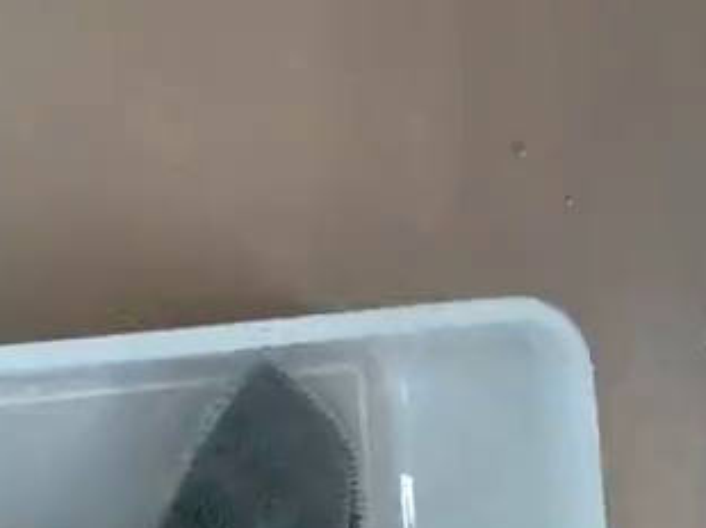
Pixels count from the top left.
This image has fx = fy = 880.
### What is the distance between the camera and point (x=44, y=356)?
Point (x=44, y=356) has a depth from the camera of 14.0 centimetres.

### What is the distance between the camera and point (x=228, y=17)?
Point (x=228, y=17) has a depth from the camera of 24.6 centimetres.

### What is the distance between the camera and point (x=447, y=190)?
Point (x=447, y=190) has a depth from the camera of 26.3 centimetres.

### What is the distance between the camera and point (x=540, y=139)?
Point (x=540, y=139) has a depth from the camera of 27.1 centimetres.

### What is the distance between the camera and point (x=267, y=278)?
Point (x=267, y=278) has a depth from the camera of 24.7 centimetres.

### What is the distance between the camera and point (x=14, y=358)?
Point (x=14, y=358) has a depth from the camera of 14.4 centimetres.

